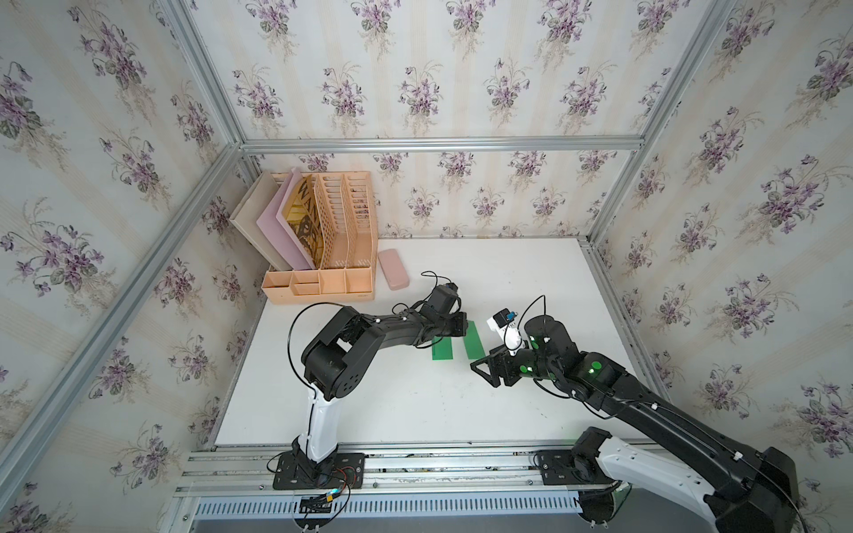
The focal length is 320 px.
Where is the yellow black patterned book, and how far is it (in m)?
(301, 212), 1.000 m
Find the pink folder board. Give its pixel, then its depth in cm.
(273, 217), 86.9 cm
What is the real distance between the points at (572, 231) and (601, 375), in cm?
84.8
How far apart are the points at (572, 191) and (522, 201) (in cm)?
17.4
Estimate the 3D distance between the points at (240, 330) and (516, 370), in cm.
81.8
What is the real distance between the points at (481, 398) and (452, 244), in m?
0.589
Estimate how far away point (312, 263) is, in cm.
103.0
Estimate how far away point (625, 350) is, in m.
0.949
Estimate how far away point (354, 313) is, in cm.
56.5
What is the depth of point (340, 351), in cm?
54.2
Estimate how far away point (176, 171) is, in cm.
74.9
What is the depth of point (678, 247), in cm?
89.2
